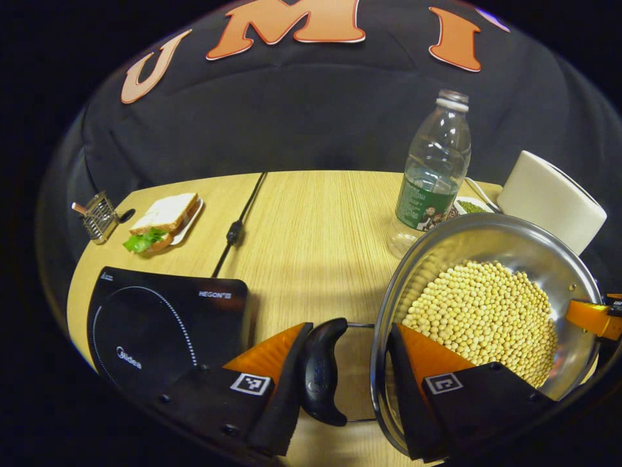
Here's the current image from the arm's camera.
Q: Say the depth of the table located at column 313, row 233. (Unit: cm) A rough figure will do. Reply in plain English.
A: The distance between the lens and the table located at column 313, row 233 is 26 cm.
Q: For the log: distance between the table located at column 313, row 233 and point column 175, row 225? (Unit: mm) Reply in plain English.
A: The 3D distance between the table located at column 313, row 233 and point column 175, row 225 comes to 221 mm.
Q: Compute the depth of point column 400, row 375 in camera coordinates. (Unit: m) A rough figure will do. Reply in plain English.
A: Relative to the camera, point column 400, row 375 sits at a depth of 0.07 m.
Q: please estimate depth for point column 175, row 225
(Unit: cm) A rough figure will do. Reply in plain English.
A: In this image, the depth of point column 175, row 225 is roughly 28 cm.
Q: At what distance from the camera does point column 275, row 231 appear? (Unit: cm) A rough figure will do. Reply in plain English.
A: The z-distance from the camera to point column 275, row 231 is 27 cm.
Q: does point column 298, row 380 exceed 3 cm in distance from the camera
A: Yep
